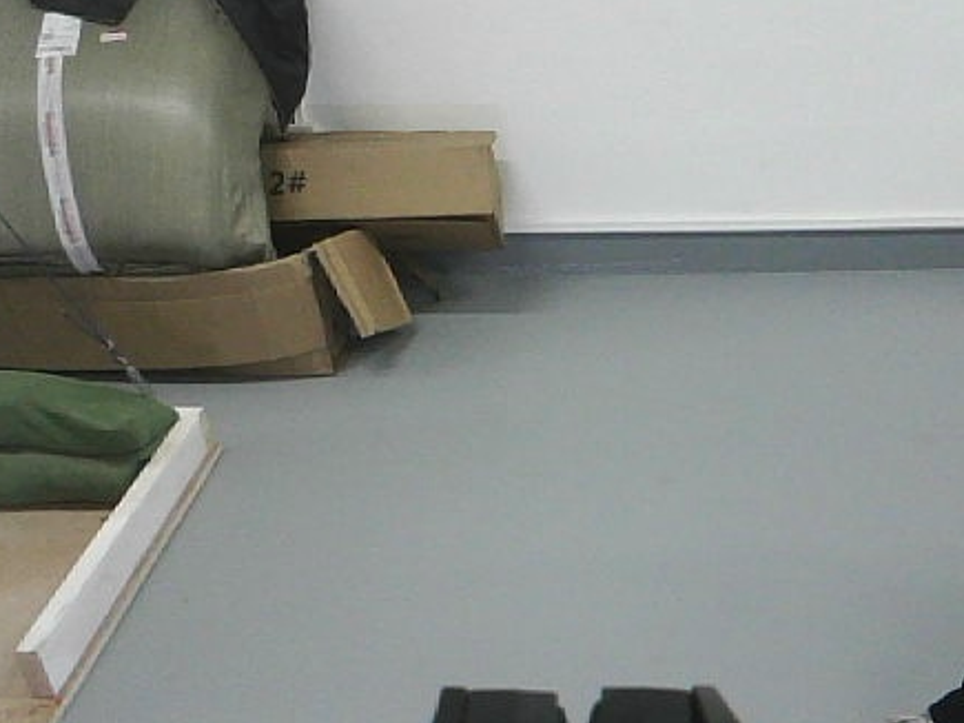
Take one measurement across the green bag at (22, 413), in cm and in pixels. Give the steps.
True size ~ 12.6 cm
Edge pixels: (22, 449), (24, 374)
Size in pixels = sqrt((24 - 22)**2 + (449 - 374)**2) = 75 px
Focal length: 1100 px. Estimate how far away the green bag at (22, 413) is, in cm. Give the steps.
Distance from the camera = focal length * true size / size in pixels = 1100 * 12.6 / 75 = 184.8 cm
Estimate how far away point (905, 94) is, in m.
2.424
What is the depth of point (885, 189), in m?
2.552
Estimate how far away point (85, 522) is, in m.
1.770
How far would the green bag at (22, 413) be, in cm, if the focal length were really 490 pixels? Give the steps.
Distance from the camera = focal length * true size / size in pixels = 490 * 12.6 / 75 = 82.3 cm
